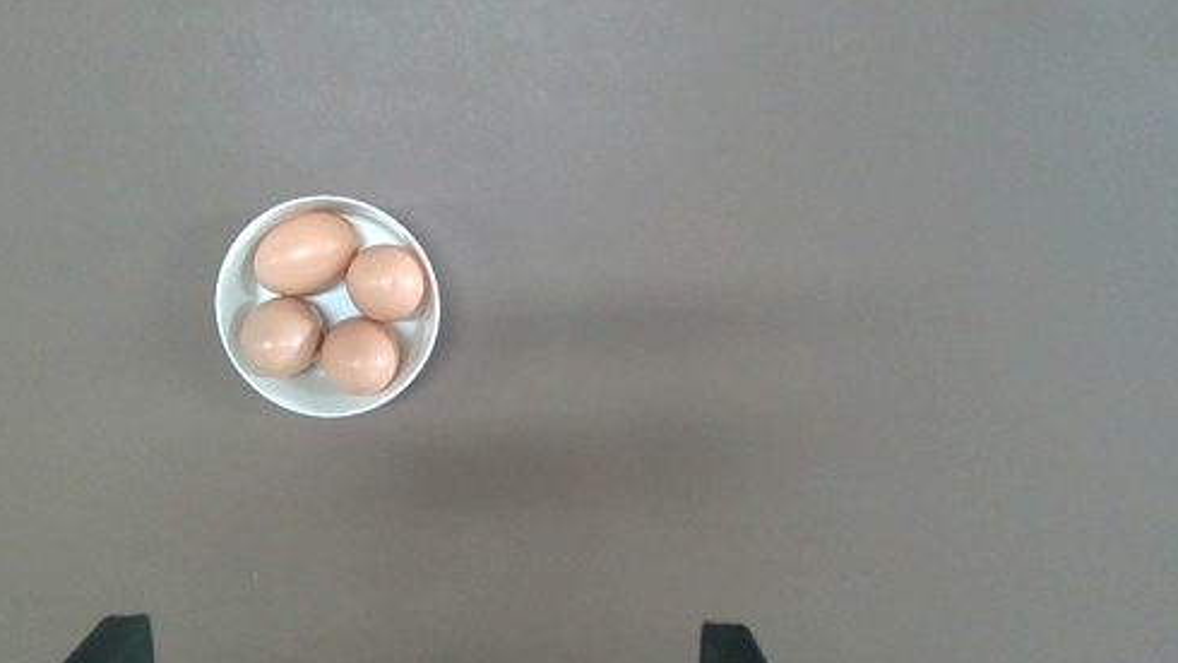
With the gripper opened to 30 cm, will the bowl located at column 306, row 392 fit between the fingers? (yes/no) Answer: yes
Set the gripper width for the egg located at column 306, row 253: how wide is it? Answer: approximately 5.2 cm
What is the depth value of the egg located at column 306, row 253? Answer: approximately 49.6 cm
